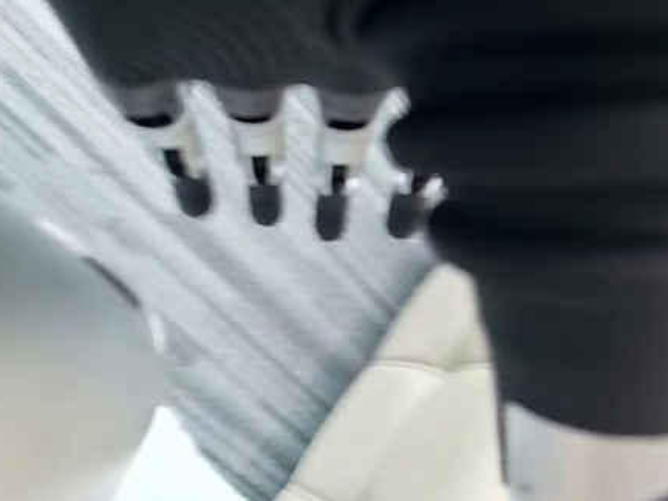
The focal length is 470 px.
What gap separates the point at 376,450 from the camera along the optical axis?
0.428 m

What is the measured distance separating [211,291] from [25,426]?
0.452 metres

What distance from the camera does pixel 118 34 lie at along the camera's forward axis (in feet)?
0.252

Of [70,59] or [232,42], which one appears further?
[70,59]

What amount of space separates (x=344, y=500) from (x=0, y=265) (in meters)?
0.360

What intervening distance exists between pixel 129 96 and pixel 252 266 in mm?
527

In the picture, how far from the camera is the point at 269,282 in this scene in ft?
2.090

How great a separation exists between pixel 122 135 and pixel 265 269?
9.32 inches

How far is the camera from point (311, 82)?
73 mm

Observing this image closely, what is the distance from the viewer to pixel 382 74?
0.199 ft

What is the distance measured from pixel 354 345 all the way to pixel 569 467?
63.0cm

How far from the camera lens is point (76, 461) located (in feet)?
0.546

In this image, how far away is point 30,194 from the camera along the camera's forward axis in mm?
509

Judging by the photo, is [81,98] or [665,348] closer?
[665,348]

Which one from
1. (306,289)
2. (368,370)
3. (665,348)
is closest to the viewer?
(665,348)

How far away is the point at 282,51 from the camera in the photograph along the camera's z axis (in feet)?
0.222

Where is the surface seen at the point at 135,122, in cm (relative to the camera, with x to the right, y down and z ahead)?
(-5.3, -3.4, 12.7)

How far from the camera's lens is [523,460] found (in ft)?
0.234

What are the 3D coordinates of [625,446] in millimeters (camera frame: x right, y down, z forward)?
(39, 26, 62)

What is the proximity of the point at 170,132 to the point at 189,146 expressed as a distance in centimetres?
1.4

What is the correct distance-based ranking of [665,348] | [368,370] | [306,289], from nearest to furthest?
1. [665,348]
2. [368,370]
3. [306,289]

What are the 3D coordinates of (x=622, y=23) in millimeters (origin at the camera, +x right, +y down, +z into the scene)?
(25, -19, 44)

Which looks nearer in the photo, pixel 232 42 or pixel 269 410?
pixel 232 42
